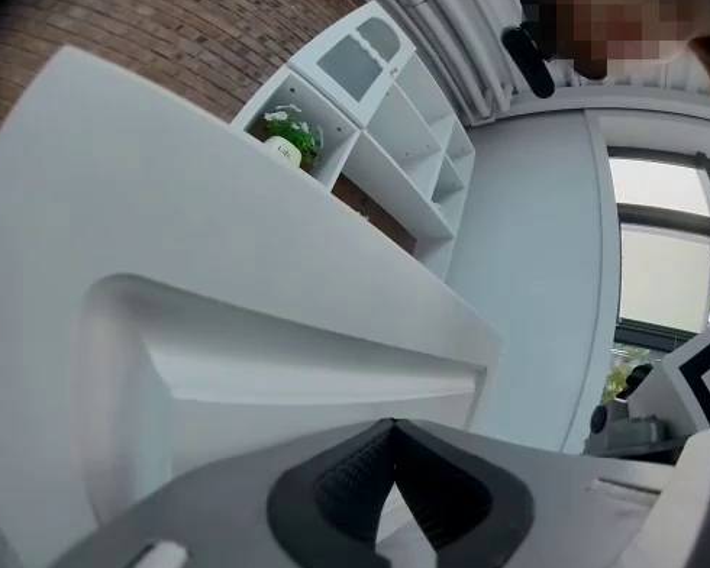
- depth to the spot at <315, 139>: 24.0 inches
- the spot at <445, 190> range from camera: 46.6 inches
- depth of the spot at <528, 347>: 33.7 inches
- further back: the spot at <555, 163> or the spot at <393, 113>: The spot at <555, 163>
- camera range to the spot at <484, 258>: 47.2 inches
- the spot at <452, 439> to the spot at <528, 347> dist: 45.9 inches
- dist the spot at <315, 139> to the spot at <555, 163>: 62.0 inches
